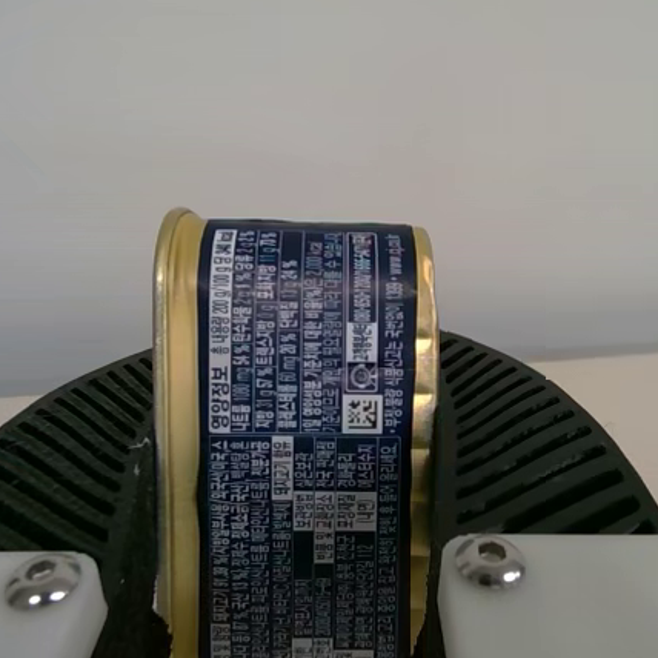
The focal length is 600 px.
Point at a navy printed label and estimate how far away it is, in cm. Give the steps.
Position in the image: (306, 305)
Edge pixels: (202, 455), (409, 455)
Size in the image = 409 - 202 = 207 px
Real size ≈ 3.4 cm
Depth = focal length × real size / size in the image = 600 × 3.4 / 207 = 9.9 cm
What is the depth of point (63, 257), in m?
0.335
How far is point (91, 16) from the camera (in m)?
0.279
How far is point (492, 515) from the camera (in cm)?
8.2
